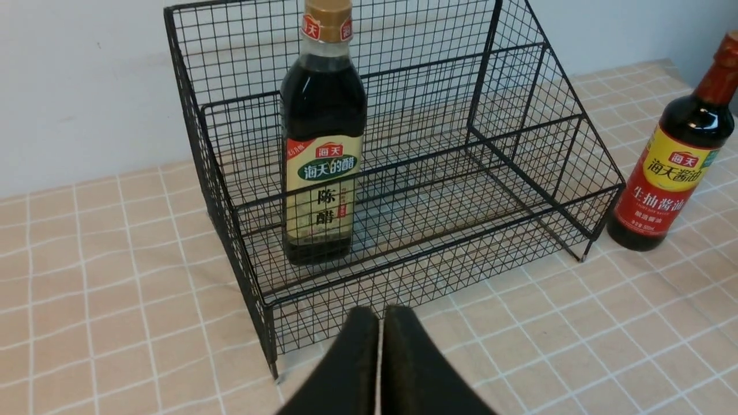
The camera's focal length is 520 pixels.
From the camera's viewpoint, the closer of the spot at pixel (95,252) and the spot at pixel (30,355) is the spot at pixel (30,355).
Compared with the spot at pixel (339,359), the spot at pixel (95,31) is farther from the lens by 43.2 centimeters.
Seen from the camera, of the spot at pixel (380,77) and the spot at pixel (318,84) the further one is the spot at pixel (380,77).
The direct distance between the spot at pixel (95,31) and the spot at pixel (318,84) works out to 29.0 centimeters.
